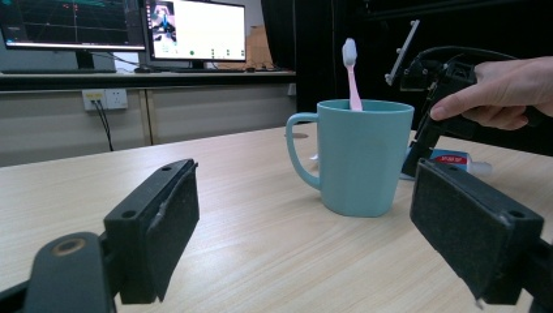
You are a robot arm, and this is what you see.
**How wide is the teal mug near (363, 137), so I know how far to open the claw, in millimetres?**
Approx. 104 millimetres.

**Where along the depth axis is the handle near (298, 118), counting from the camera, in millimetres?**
Approx. 271 millimetres.

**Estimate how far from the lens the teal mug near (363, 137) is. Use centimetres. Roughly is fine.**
Approx. 23 centimetres.

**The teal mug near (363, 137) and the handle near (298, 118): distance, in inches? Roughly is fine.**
Approx. 3 inches.

